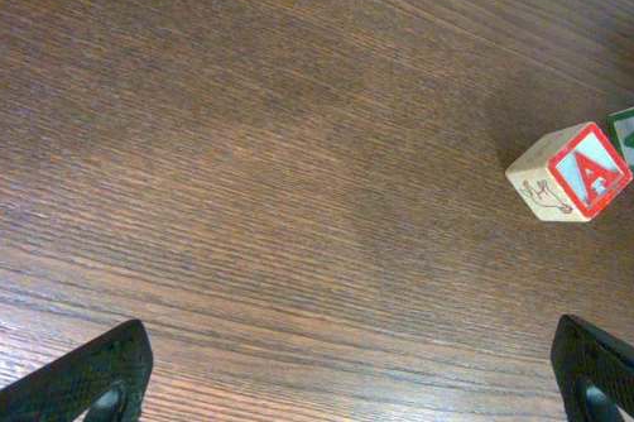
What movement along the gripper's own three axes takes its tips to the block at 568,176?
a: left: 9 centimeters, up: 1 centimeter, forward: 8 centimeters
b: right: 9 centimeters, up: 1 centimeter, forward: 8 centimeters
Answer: b
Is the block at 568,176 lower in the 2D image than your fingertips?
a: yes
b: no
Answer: b
